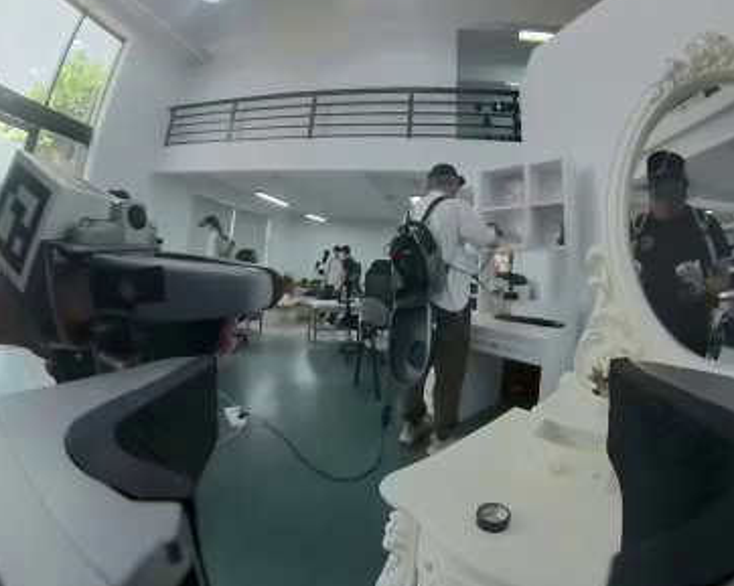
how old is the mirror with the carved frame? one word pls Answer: Unknown
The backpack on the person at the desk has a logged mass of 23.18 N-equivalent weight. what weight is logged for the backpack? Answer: The backpack's logged weight is 23.18 N.
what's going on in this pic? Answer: A gripper-mounted view of a bright room with a green floor and an upper railing, where a person in a cap and white shirt stands at a white desk with shelves, near an ornate white dressing table with a mirror.
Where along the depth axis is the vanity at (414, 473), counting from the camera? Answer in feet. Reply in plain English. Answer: I'd estimate 1.8 feet.
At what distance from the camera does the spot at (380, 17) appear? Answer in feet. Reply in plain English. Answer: About 11.5 feet.
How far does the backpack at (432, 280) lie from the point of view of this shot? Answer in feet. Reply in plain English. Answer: 5.7 feet, roughly.
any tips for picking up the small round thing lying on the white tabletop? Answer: Grip it gently by its outer rim and lift straight up so it doesn't scrape the white surface.
